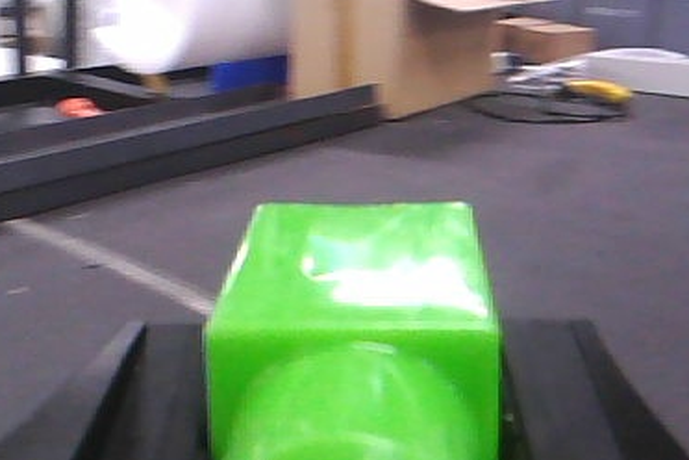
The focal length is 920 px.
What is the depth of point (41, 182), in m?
1.203
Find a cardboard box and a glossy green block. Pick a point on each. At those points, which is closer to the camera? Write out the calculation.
Cardboard box: pixel (360, 30), depth ≈ 170.7 cm
Glossy green block: pixel (352, 329), depth ≈ 10.0 cm
Depths: 10.0 < 170.7
Closer to the camera: glossy green block
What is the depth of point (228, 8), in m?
1.793
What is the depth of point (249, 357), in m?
0.100
